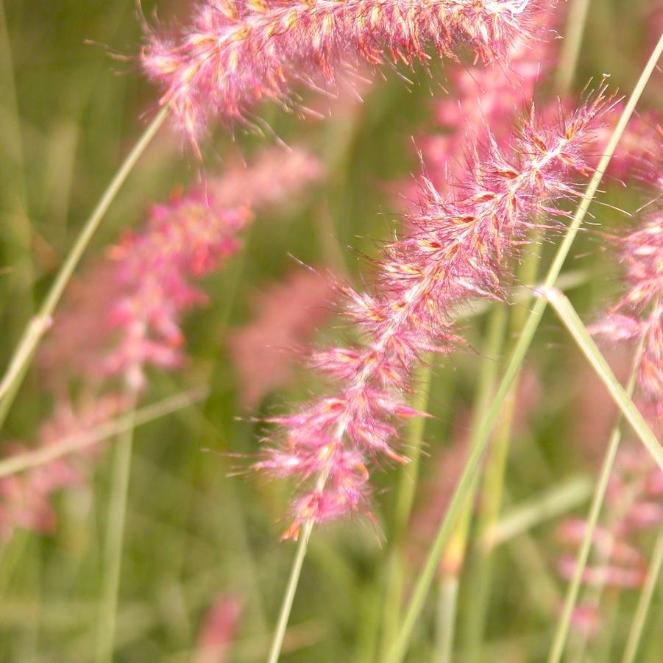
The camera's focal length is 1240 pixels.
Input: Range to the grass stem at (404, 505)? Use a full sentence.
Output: The grass stem at (404, 505) is at a depth of 0.278 metres.
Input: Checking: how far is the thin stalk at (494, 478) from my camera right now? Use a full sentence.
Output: The thin stalk at (494, 478) has a depth from the camera of 0.283 metres.
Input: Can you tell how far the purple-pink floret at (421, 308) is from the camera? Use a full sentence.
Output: From the viewpoint of this photo, the purple-pink floret at (421, 308) is 0.212 metres away.
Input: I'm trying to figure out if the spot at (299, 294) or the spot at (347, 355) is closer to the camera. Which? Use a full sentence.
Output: When the spot at (299, 294) and the spot at (347, 355) are compared by distance to the camera, the closer is the spot at (347, 355).
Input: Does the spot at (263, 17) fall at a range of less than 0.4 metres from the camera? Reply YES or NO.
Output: YES
